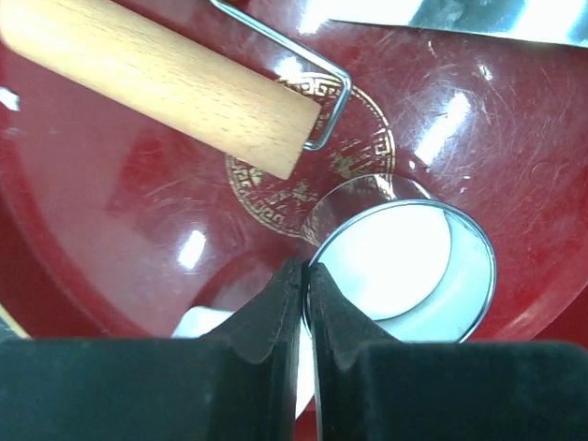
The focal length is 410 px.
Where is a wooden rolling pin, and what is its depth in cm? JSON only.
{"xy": [68, 29], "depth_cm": 12.6}
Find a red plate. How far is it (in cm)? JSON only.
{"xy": [553, 137], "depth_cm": 16.1}
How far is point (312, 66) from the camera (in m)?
0.154
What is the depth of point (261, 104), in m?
0.134
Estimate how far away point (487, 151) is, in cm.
16.4
